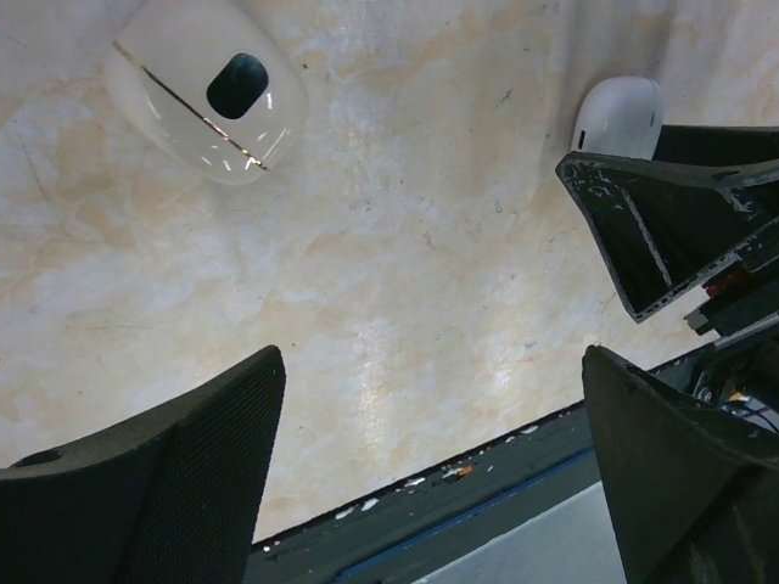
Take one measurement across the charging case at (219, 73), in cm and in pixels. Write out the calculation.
Real size: about 4.4 cm
Edge pixels: (155, 143), (259, 31)
Size in the image = sqrt((259 - 155)^2 + (143 - 31)^2) = 153 px
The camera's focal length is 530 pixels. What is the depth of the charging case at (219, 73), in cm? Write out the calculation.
Depth = focal length * real size / size in the image = 530 * 4.4 / 153 = 15.2 cm
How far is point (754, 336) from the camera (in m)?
0.491
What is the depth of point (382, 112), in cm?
20.0
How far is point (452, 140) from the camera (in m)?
0.223
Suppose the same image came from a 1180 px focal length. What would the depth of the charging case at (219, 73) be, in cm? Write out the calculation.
Depth = focal length * real size / size in the image = 1180 * 4.4 / 153 = 33.9 cm
